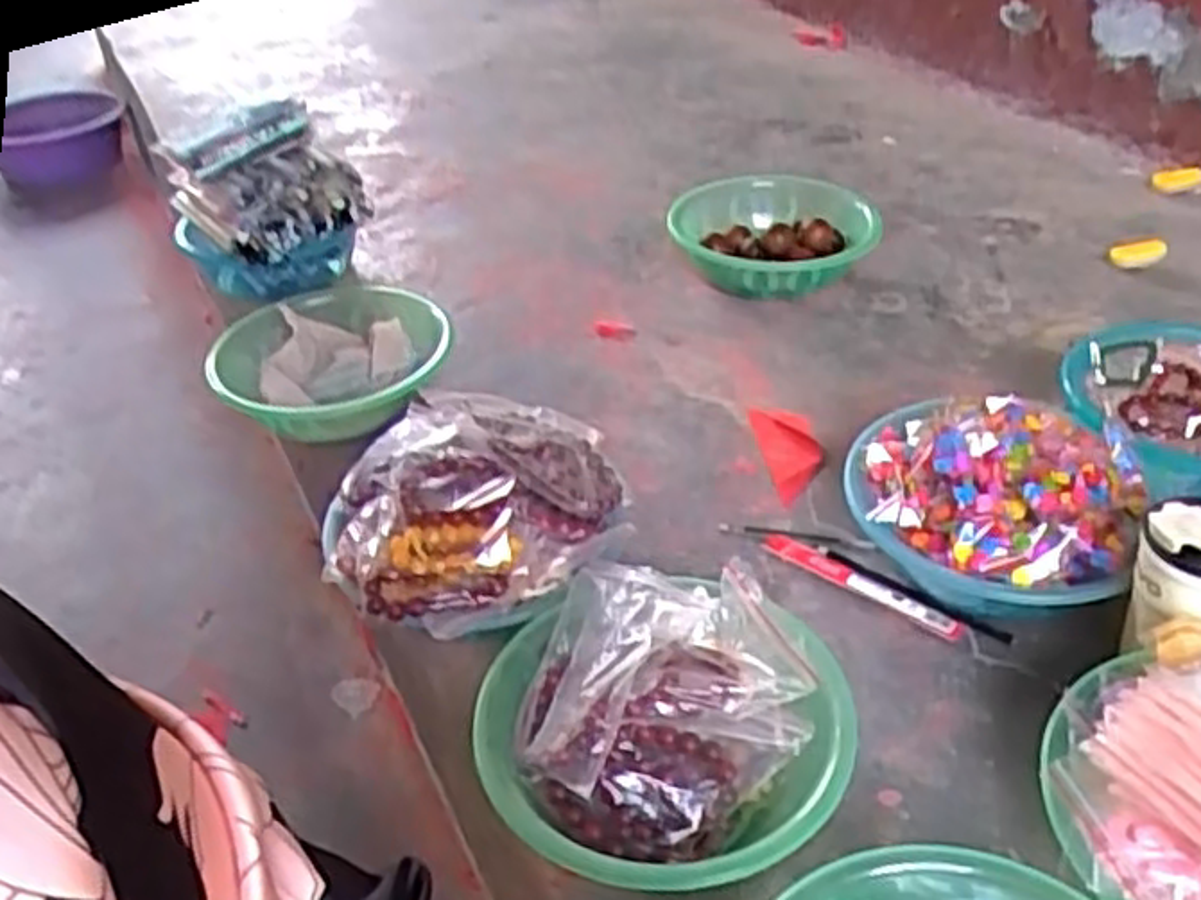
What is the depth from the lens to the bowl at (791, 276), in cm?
131.5
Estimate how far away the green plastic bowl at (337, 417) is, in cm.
118.9
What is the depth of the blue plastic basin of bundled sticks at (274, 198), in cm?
137.3
